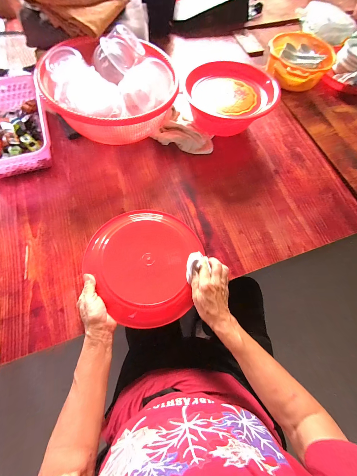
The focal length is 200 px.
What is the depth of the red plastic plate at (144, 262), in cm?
44.4
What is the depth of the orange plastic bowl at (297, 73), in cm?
71.3
